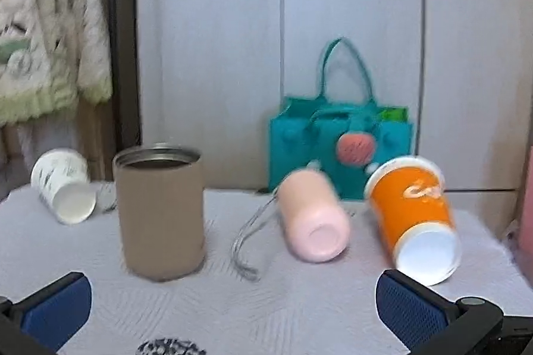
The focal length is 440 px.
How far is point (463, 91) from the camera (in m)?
1.011
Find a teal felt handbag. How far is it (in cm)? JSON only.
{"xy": [339, 137], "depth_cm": 86.3}
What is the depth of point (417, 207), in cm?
37.7
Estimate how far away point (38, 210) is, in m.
0.508
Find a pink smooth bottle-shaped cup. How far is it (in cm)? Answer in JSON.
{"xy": [316, 223], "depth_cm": 38.8}
